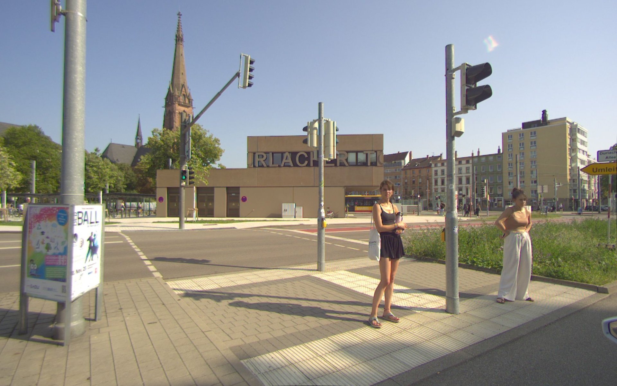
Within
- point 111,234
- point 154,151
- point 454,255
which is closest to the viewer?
point 454,255

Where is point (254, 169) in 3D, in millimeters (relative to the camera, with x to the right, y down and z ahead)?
(-5339, -2353, 30226)

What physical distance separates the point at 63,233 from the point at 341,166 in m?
27.3

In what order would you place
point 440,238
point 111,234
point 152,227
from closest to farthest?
1. point 440,238
2. point 111,234
3. point 152,227

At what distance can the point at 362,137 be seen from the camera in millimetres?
29430

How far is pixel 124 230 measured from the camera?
47.7 ft

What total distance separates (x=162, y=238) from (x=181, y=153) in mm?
7484

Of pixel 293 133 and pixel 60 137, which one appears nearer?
pixel 60 137

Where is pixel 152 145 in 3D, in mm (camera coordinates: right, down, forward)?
(-39484, -11938, 78670)

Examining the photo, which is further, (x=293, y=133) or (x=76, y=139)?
(x=293, y=133)

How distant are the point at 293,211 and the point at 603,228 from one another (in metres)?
21.5

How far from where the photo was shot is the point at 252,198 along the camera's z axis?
3020 cm

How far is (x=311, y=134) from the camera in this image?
22.9ft

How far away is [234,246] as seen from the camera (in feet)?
31.7

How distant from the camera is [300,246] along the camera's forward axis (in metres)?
10.1

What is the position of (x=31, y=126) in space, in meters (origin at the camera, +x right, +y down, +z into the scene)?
(-68.89, -16.36, 77.98)

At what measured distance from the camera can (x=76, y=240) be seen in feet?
10.3

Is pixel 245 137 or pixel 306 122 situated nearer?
pixel 306 122

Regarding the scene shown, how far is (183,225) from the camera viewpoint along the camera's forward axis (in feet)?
59.2

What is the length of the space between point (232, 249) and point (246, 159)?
864 inches

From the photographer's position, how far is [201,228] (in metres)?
16.2

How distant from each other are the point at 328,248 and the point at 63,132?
7560mm

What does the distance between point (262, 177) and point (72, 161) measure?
27143 mm
